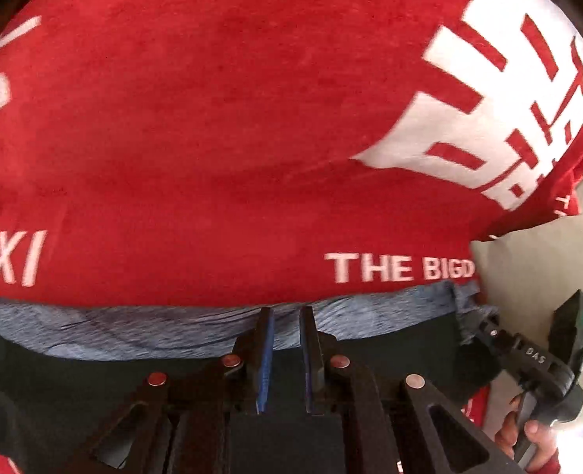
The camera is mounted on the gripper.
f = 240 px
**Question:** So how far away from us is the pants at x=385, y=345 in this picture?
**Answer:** 16.8 cm.

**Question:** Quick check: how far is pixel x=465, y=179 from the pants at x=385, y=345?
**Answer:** They're about 16.7 cm apart.

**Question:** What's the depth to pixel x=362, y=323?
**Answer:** 16.1 cm, roughly.

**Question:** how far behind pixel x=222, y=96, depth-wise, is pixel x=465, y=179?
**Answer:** Just about 8.8 cm.

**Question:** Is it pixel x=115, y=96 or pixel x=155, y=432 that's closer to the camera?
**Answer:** Pretty sure it's pixel x=155, y=432.

